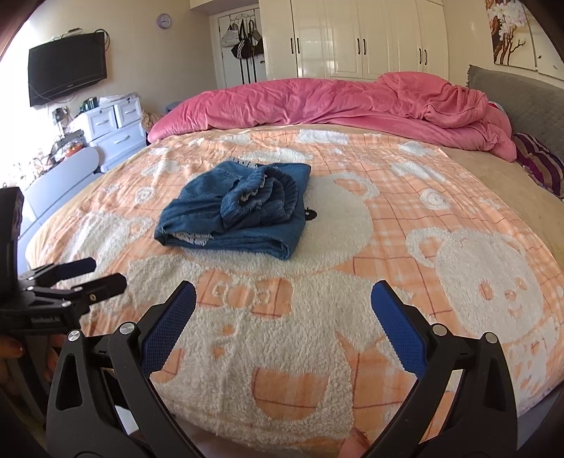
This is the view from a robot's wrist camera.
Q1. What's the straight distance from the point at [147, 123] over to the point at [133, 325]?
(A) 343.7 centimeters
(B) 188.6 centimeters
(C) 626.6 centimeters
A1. B

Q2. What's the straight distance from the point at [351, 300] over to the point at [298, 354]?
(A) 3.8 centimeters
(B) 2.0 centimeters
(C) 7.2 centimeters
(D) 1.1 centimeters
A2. C

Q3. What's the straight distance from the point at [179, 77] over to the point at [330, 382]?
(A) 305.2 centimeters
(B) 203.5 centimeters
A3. A

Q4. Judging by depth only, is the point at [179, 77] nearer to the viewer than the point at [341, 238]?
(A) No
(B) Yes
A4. A

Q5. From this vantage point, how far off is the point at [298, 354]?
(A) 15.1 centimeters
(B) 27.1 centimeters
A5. A

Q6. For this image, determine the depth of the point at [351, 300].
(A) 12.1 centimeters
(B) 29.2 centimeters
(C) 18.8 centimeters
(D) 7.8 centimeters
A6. C

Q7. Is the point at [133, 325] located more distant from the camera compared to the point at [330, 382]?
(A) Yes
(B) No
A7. B

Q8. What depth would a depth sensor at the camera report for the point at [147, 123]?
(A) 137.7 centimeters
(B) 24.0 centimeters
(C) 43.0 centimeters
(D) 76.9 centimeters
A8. A

